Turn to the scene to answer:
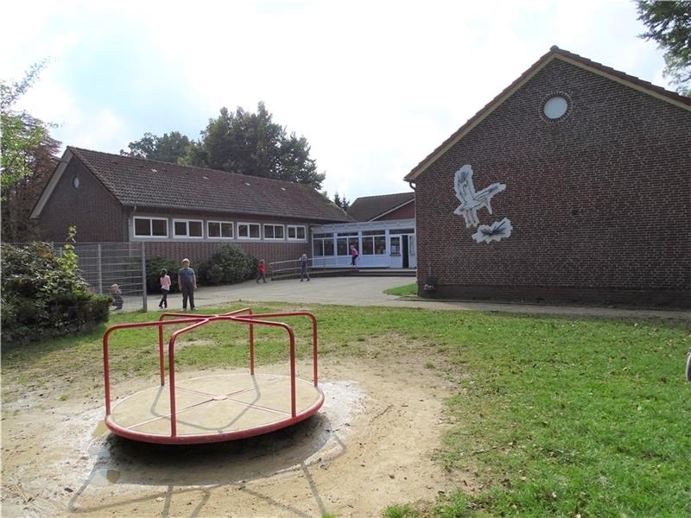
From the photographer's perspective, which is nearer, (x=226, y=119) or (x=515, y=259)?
(x=515, y=259)

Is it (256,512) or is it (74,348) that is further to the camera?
(74,348)

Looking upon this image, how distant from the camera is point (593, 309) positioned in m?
13.4

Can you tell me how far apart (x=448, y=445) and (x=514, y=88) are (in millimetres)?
13999

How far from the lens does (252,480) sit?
4.18m

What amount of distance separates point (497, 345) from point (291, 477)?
5463 millimetres

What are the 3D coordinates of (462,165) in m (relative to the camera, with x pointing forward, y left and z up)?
(17.02, -3.92, 3.14)

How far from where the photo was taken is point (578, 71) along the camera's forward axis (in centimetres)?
1506

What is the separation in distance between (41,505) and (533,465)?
12.4 feet

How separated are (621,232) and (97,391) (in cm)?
1369

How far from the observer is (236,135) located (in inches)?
2127

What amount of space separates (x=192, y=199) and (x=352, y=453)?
2472 centimetres

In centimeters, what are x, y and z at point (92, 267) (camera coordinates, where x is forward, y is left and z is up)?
(1518, 755, -25)

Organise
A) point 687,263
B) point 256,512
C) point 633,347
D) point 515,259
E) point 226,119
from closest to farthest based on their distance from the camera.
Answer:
point 256,512 < point 633,347 < point 687,263 < point 515,259 < point 226,119

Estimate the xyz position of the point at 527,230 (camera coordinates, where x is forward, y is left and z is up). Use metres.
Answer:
(15.84, -5.67, 0.90)

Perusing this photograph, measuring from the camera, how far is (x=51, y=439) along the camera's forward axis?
5.20 m

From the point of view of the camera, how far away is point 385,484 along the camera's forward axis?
392 centimetres

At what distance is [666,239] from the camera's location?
13820mm

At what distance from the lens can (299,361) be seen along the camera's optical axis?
8266 mm

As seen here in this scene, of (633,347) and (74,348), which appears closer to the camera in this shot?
(633,347)

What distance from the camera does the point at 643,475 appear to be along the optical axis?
12.1 feet

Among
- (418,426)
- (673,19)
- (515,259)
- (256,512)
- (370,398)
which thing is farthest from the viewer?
(673,19)

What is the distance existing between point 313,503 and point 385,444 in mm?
1229
